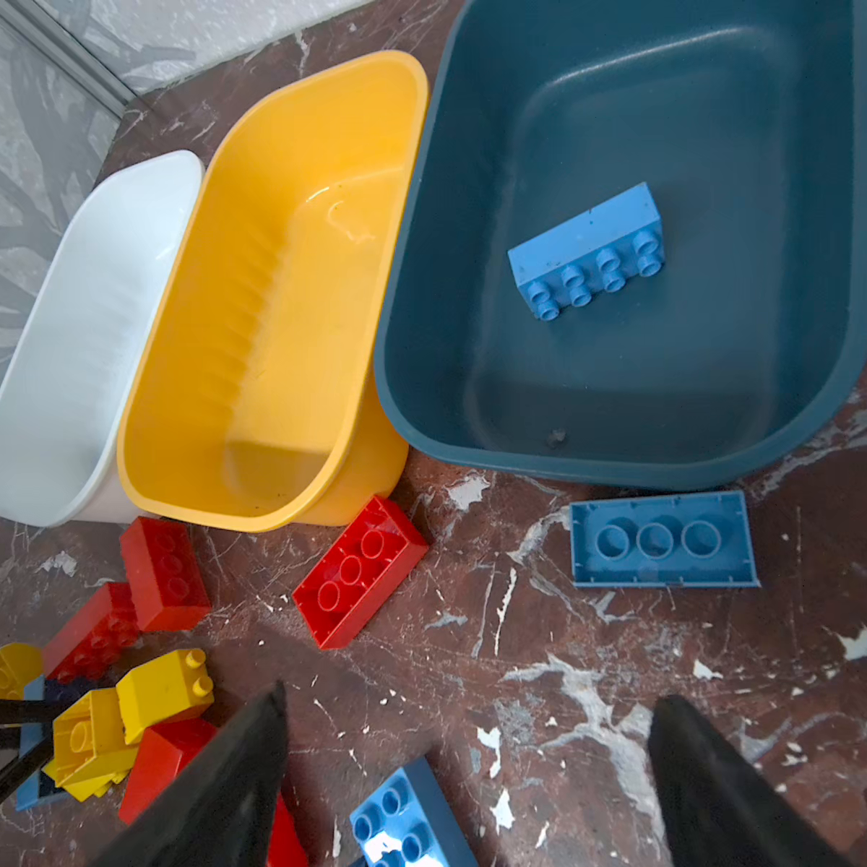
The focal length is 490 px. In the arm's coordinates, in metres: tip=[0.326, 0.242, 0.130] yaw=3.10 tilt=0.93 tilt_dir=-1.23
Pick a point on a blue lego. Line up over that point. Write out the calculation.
Blue lego: pixel (674, 540)
Where the gripper would land: (590, 676)
Error right in the image ~ 0.038 m
Error up in the image ~ 0.046 m
Image right, in the arm's axes = (cos(yaw), sin(yaw)) = (cos(3.10), sin(3.10)) = (-0.999, 0.042)
Image up, in the arm's axes = (-sin(yaw), cos(yaw)) = (-0.042, -0.999)
Move = error right * image right + error up * image up = 0.038 * (-0.999, 0.042) + 0.046 * (-0.042, -0.999) = (-0.040, -0.044) m
Goal = tip + move = (0.326, 0.242) + (-0.040, -0.044) = (0.286, 0.198) m
Length of the move = sqrt((-0.040)**2 + (-0.044)**2) = 0.059 m
Lined up before moving (within 0.02 m)? 0.059 >= 0.02, so no
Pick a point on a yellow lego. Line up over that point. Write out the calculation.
Yellow lego: pixel (168, 688)
Where the gripper would land: (590, 676)
Error right in the image ~ -0.217 m
Error up in the image ~ -0.009 m
Image right, in the arm's axes = (cos(yaw), sin(yaw)) = (cos(3.10), sin(3.10)) = (-0.999, 0.042)
Image up, in the arm's axes = (-sin(yaw), cos(yaw)) = (-0.042, -0.999)
Move = error right * image right + error up * image up = -0.217 * (-0.999, 0.042) + (-0.009) * (-0.042, -0.999) = (0.217, 0.000) m
Goal = tip + move = (0.326, 0.242) + (0.217, 0.000) = (0.543, 0.242) m
Length of the move = sqrt(0.217**2 + 0.000**2) = 0.217 m
Lined up before moving (within 0.02 m)? 0.217 >= 0.02, so no
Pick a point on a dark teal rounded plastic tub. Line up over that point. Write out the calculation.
Dark teal rounded plastic tub: pixel (674, 384)
Where the gripper would land: (590, 676)
Error right in the image ~ 0.048 m
Error up in the image ~ 0.107 m
Image right, in the arm's axes = (cos(yaw), sin(yaw)) = (cos(3.10), sin(3.10)) = (-0.999, 0.042)
Image up, in the arm's axes = (-sin(yaw), cos(yaw)) = (-0.042, -0.999)
Move = error right * image right + error up * image up = 0.048 * (-0.999, 0.042) + 0.107 * (-0.042, -0.999) = (-0.052, -0.105) m
Goal = tip + move = (0.326, 0.242) + (-0.052, -0.105) = (0.274, 0.137) m
Length of the move = sqrt((-0.052)**2 + (-0.105)**2) = 0.117 m
Lined up before moving (within 0.02 m)? 0.117 >= 0.02, so no
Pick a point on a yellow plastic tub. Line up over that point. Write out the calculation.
Yellow plastic tub: pixel (259, 441)
Where the gripper would land: (590, 676)
Error right in the image ~ -0.194 m
Error up in the image ~ 0.123 m
Image right, in the arm's axes = (cos(yaw), sin(yaw)) = (cos(3.10), sin(3.10)) = (-0.999, 0.042)
Image up, in the arm's axes = (-sin(yaw), cos(yaw)) = (-0.042, -0.999)
Move = error right * image right + error up * image up = -0.194 * (-0.999, 0.042) + 0.123 * (-0.042, -0.999) = (0.189, -0.131) m
Goal = tip + move = (0.326, 0.242) + (0.189, -0.131) = (0.515, 0.111) m
Length of the move = sqrt(0.189**2 + (-0.131)**2) = 0.230 m
Lined up before moving (within 0.02 m)? 0.230 >= 0.02, so no
